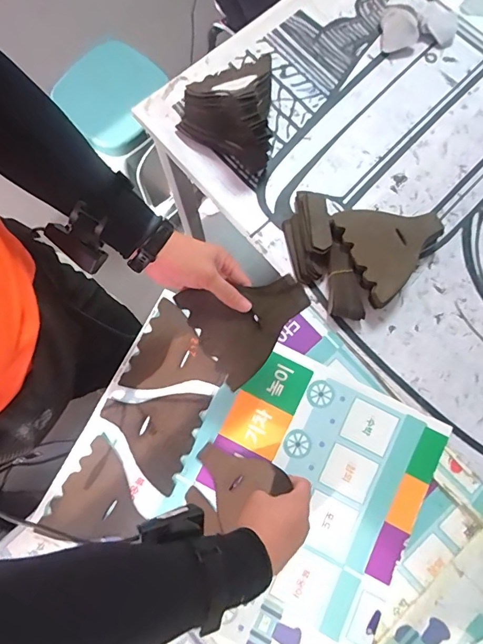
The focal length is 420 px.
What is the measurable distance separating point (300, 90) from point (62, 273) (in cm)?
51.7

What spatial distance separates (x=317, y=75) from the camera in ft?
2.471

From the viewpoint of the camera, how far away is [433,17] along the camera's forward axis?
760 millimetres

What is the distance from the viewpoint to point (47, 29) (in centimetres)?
201.9

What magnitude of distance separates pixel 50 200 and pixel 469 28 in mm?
786

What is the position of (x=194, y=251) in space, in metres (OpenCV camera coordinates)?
(-0.054, -0.082, 0.491)

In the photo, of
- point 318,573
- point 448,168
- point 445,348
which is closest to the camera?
point 318,573

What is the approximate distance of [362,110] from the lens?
28.72 inches

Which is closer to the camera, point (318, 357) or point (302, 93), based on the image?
point (318, 357)

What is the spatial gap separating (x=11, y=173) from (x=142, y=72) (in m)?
0.788

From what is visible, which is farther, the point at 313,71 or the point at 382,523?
the point at 313,71

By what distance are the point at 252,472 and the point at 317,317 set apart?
0.814 ft

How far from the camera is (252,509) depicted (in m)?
0.499

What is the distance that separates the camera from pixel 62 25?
201.8 centimetres

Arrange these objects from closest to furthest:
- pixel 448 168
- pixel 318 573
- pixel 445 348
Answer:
pixel 318 573 < pixel 445 348 < pixel 448 168

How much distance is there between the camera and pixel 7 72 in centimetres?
40.4

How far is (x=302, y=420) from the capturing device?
0.621m

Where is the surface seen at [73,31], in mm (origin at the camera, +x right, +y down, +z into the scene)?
(-810, -1399, 2036)

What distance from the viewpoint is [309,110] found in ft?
2.423

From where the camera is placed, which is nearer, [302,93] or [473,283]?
[473,283]

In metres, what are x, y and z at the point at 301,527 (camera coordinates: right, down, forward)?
(0.072, 0.245, 0.503)

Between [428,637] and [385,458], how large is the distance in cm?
23.4

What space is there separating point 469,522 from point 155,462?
1.480 ft
